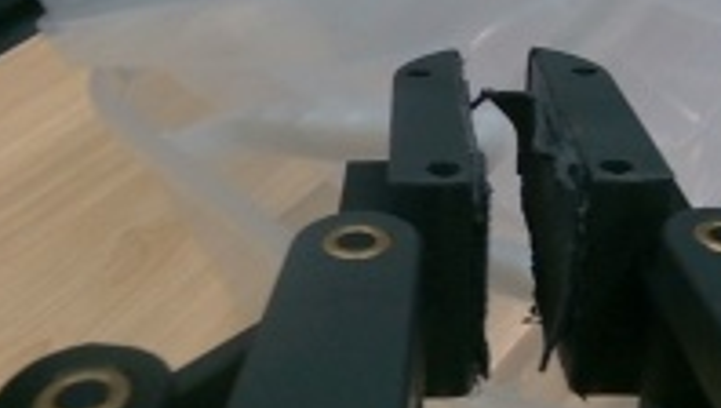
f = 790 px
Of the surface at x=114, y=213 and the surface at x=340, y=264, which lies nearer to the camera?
the surface at x=340, y=264
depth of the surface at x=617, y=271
87 millimetres
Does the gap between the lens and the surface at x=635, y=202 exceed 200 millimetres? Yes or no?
no
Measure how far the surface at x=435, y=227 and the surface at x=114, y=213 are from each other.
265 millimetres
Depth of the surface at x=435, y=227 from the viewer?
89 millimetres
